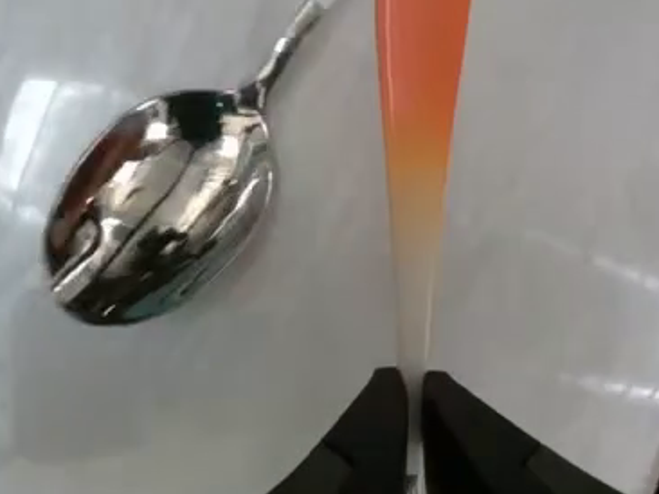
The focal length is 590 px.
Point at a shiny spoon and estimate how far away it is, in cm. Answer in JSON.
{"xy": [182, 134], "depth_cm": 11.1}
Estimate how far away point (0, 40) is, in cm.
10.8
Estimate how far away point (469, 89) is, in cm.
12.9
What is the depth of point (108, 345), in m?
0.118
